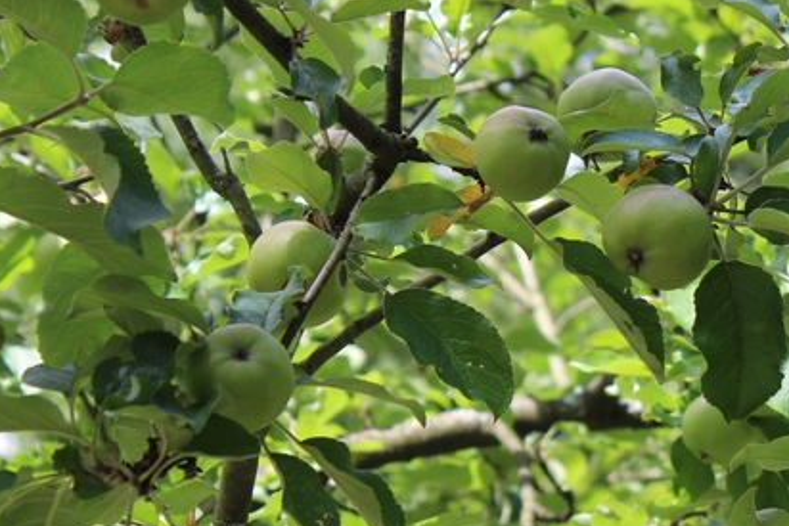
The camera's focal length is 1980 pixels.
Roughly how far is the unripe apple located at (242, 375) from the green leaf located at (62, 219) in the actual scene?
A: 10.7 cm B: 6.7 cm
A
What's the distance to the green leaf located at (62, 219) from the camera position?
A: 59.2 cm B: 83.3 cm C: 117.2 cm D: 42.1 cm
B
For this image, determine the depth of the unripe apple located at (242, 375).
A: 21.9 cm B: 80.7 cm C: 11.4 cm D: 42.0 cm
B
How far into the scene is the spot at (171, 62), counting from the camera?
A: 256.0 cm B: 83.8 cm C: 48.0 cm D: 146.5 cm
B
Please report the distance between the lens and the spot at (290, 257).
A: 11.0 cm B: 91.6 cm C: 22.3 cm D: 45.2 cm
B
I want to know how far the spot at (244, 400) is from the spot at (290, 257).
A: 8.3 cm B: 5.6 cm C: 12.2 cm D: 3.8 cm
C
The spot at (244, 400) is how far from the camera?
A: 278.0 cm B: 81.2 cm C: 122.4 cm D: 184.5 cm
B
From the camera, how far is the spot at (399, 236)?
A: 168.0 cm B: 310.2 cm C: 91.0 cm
C
